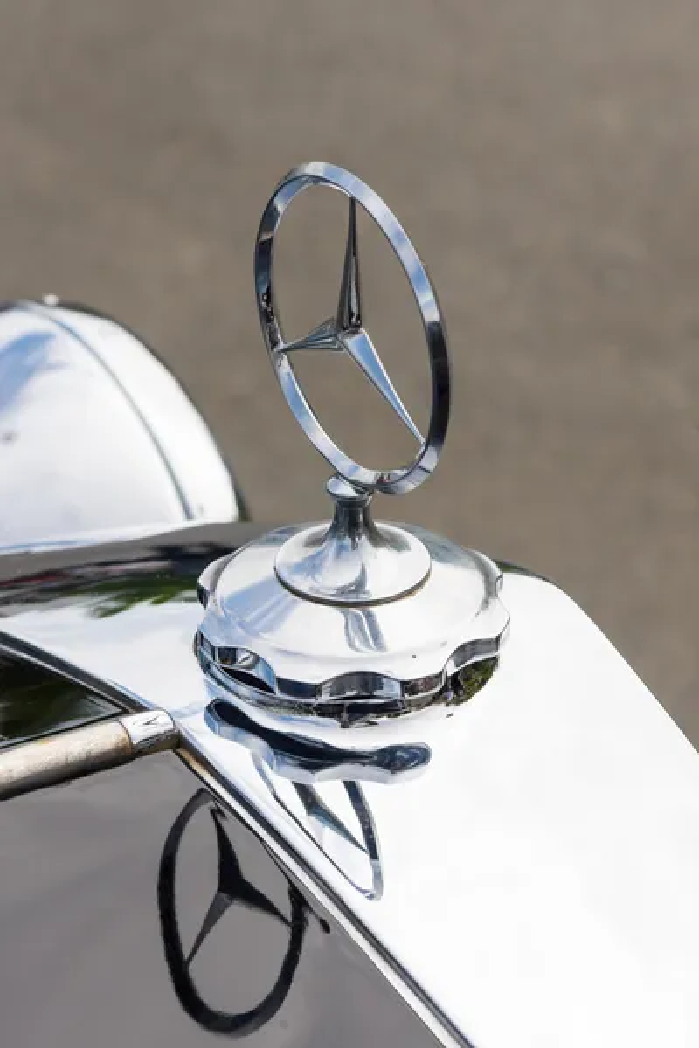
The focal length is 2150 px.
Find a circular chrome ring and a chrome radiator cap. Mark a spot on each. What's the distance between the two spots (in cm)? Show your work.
Circular chrome ring: pixel (423, 306), depth ≈ 47.9 cm
Chrome radiator cap: pixel (350, 568), depth ≈ 51.6 cm
Gap across the image ≈ 6.1 cm
Depth gap = 51.6 - 47.9 = 3.7 cm
Total distance = √(gap across the image² + depth gap²) = √(6.1² + 3.7²) = 7.1 cm
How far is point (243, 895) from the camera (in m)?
0.457
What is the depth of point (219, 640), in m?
0.512
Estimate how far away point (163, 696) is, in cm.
51.5
